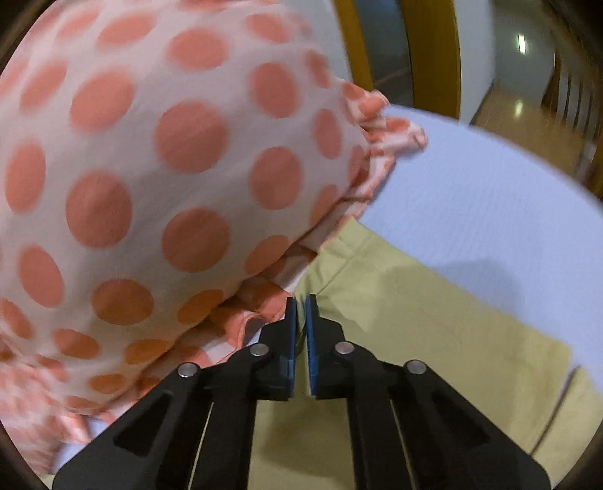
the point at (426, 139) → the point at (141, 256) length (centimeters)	22.7
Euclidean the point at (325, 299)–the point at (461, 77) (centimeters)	142.7
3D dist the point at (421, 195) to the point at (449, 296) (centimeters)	7.4
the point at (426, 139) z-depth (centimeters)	17.6
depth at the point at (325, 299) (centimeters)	11.9
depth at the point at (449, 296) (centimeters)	9.8
